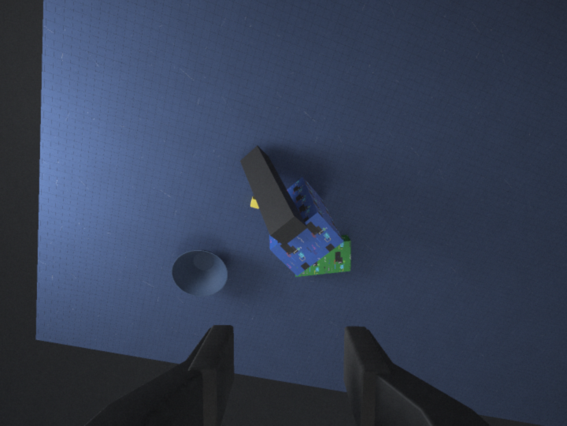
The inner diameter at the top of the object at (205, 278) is 12.1 centimeters.
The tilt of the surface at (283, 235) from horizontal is 22°.
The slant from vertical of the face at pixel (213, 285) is 32°.
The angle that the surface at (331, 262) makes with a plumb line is 90°.
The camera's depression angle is 66°.
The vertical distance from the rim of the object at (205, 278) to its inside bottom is 5.3 centimeters.
